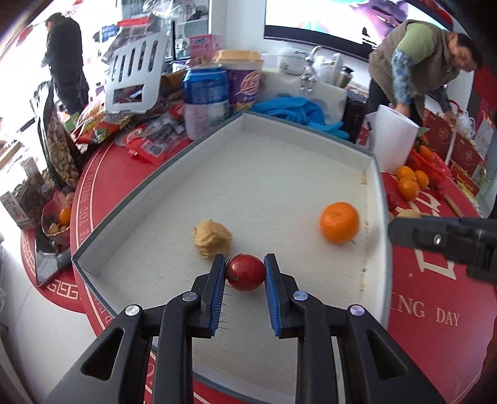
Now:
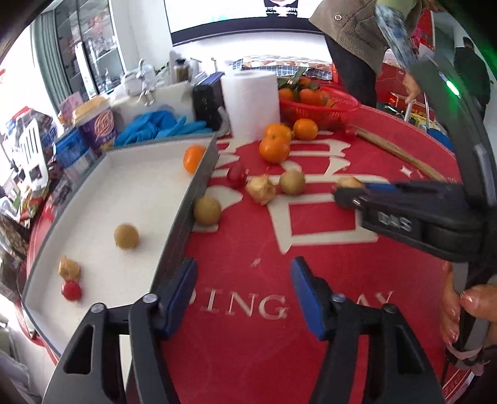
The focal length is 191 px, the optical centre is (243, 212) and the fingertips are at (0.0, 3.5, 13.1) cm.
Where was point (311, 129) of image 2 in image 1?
[425, 181]
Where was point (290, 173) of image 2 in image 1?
[417, 213]
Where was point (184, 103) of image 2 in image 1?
[338, 108]
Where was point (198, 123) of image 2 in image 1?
[344, 132]
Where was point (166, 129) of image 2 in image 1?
[318, 124]
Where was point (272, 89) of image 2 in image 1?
[412, 138]
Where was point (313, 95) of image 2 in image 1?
[429, 154]
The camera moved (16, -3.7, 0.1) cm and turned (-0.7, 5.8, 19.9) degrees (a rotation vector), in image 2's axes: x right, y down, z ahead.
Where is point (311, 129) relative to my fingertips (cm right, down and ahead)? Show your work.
Match in image 1: (425, 181)
Lens distortion: too large to triangulate
Depth by eye ≈ 24.2 cm
Right of the camera ≈ 9.6 cm
Down from the camera ≈ -11.8 cm
Offset = (right, down, depth) − fingertips = (9.6, -11.8, 24.2) − (0.0, 3.5, 13.1) = (9.6, -15.3, 11.1) cm
Between the fingers? no
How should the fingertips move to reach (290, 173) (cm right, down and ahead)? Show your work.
Match in image 1: (417, 213)
Lens distortion: too large to triangulate
Depth by eye ≈ 18.1 cm
Right of the camera ≈ 4.6 cm
Down from the camera ≈ -3.8 cm
Offset = (right, down, depth) − fingertips = (4.6, -3.8, 18.1) − (0.0, 3.5, 13.1) = (4.6, -7.3, 5.0) cm
Between the fingers? no
